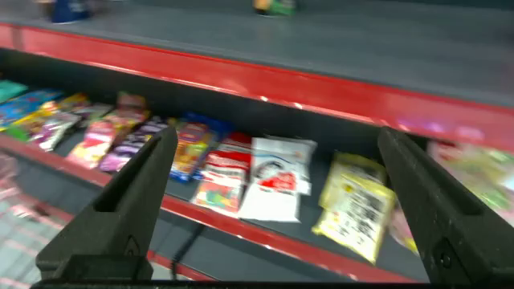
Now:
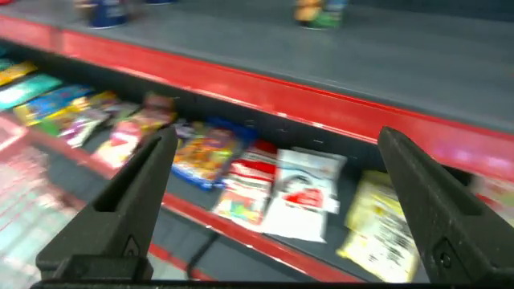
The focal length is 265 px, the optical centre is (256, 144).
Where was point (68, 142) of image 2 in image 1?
[40, 147]
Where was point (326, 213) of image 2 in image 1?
[299, 195]
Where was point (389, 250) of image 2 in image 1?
[359, 223]
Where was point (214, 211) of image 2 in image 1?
[192, 201]
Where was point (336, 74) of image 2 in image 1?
[289, 54]
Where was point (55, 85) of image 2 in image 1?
[21, 91]
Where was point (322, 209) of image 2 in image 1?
[295, 192]
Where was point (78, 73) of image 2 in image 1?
[45, 77]
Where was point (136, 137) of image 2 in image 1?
[110, 137]
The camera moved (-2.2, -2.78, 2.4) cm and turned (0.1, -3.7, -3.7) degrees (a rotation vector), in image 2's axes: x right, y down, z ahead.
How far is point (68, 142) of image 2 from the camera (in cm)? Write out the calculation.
In image 1: (40, 147)
Lens distortion: small
Without the rotation = (40, 147) rotated by (-0.1, 3.7, 3.7) degrees = (67, 135)
Disparity in y = 135 - 142 = -7 px, too small to triangulate
Depth ~ 82.9 cm
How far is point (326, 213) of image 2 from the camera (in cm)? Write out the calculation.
In image 1: (299, 195)
Lens distortion: small
Without the rotation = (299, 195) rotated by (-0.1, 3.7, 3.7) degrees = (313, 199)
Disparity in y = 199 - 213 = -14 px
Pixels from centre = 199 - 144 = 55 px
Depth = (focal length * move down - pixels from centre * move ahead) / disparity = (265 * (-2.78) - 55 * 2.4) / (-14) = (-736.7 - 132) / (-14) = -868.7 / (-14) = 62.1 cm
